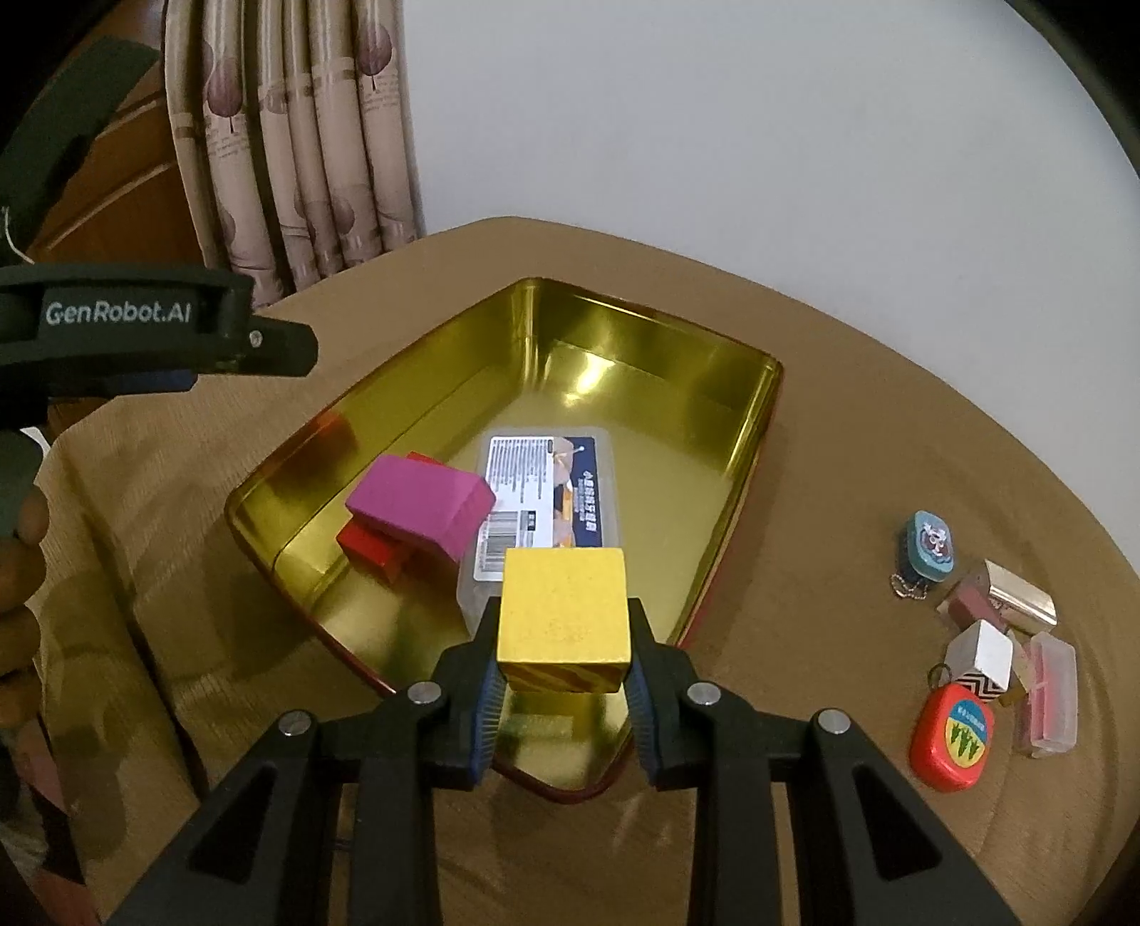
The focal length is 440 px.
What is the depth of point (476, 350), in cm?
25.9
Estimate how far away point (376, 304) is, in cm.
36.9
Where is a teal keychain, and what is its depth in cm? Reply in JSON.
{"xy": [930, 545], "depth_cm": 16.8}
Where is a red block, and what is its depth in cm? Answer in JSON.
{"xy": [371, 545], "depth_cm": 16.6}
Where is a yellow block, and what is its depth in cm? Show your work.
Location: (563, 617)
Edges: (498, 620), (628, 620)
Apparent size = 628 - 498 = 130 px
True size ≈ 2.9 cm
Distance = focal length × true size / apparent size = 440 × 2.9 / 130 = 9.8 cm
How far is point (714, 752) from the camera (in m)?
0.057
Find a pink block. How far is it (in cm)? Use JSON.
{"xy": [421, 510], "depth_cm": 15.2}
